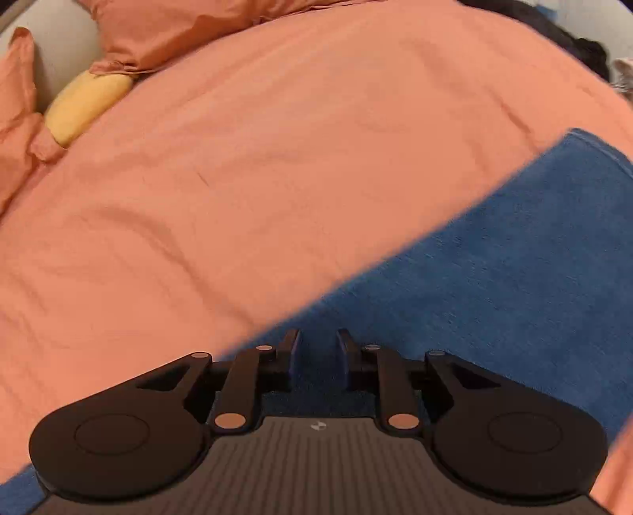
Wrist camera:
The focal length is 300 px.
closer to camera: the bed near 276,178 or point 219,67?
The bed near 276,178.

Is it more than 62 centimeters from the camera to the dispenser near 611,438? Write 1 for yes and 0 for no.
No dispenser visible.

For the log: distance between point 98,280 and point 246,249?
17 centimeters.

